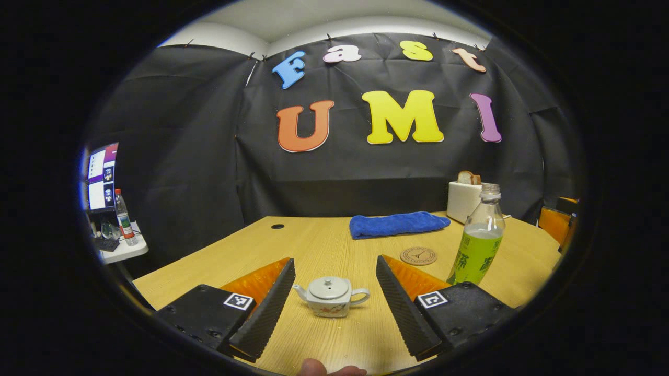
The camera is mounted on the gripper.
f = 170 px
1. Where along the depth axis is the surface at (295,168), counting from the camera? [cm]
76.8cm
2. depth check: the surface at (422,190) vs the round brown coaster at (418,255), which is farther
the surface at (422,190)
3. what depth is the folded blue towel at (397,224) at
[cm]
49.0cm
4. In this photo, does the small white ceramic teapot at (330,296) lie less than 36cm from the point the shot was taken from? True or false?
true
